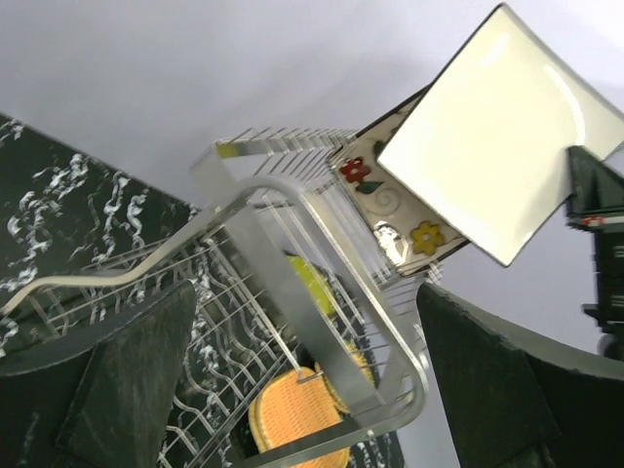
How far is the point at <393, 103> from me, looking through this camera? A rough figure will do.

About 70 centimeters.

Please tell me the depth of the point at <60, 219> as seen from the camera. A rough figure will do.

About 56 centimeters.

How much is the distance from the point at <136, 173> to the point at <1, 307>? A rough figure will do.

About 34 centimeters.

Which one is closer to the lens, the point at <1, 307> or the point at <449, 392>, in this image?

The point at <449, 392>.

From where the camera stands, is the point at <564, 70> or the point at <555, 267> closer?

The point at <564, 70>.

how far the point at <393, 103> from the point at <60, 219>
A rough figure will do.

About 58 centimeters.

